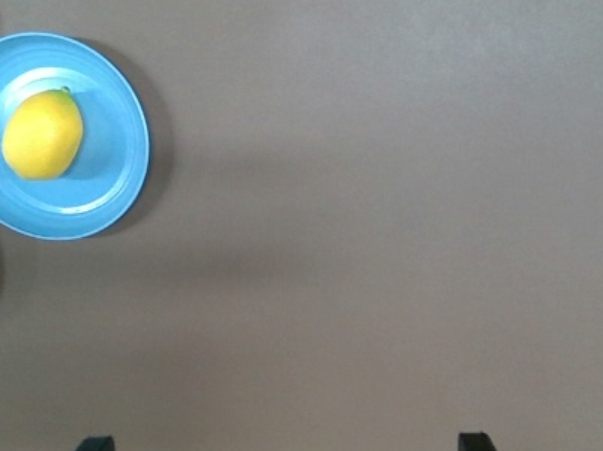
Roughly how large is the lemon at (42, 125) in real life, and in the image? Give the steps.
Actual size ≈ 8.0 cm
Edges: (42, 92), (42, 179)
Size in the image = 179 - 92 = 87 px
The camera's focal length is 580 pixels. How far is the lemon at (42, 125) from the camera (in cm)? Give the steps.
Depth = focal length × actual size / size in the image = 580 × 8.0 / 87 = 53.3 cm
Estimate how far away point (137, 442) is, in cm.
67.3
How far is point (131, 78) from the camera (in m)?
0.571
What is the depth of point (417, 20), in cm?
54.9
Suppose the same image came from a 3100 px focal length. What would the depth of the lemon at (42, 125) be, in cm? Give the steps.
Depth = focal length × actual size / size in the image = 3100 × 8.0 / 87 = 285.1 cm
